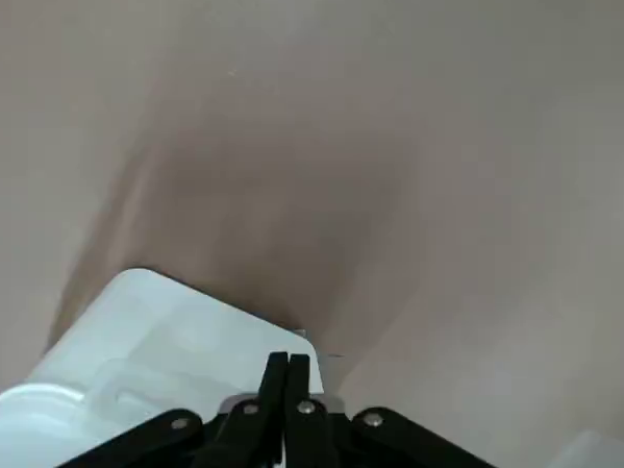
### If you stretched a string from the spot at pixel column 160, row 0 straight to the spot at pixel column 261, row 31, how long would it be in inches? Round it. Digits only.
2

### Depth-wise, how much farther is the spot at pixel column 54, row 316 than the spot at pixel column 261, row 31 in inches? Round it. Digits only.
2

### the depth at the spot at pixel column 93, row 96 in inches? Round it. Digits only.
8

### How far back from the lens is the spot at pixel column 433, row 68 in inches? Round it. Digits only.
8

### Which of the spot at pixel column 160, row 0 and the spot at pixel column 558, row 362 is at the front, depth-wise?
spot at pixel column 160, row 0

### what is distance between the spot at pixel column 93, row 96 and the spot at pixel column 273, row 27
Give it in inches. Round it. Digits only.
4

